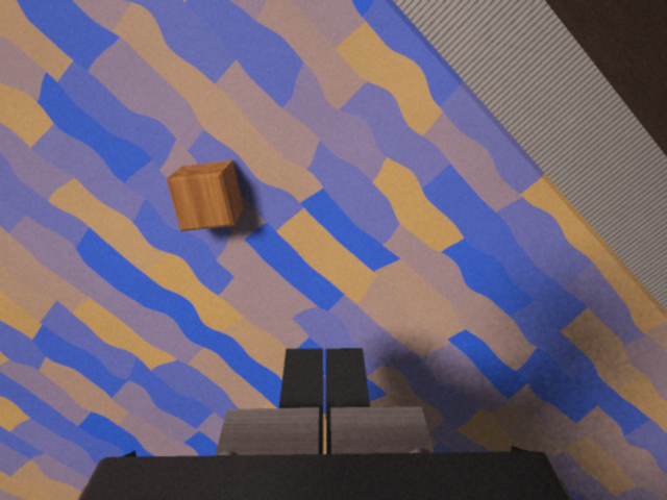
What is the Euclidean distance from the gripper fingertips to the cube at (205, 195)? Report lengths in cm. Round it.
7 centimetres

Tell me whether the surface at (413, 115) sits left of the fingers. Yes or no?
No

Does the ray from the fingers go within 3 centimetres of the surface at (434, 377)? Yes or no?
No

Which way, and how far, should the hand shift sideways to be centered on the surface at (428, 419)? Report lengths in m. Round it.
Right: 0.05 metres

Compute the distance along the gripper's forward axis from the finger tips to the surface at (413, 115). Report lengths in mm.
62 millimetres

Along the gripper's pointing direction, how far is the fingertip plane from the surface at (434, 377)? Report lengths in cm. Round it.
6 centimetres

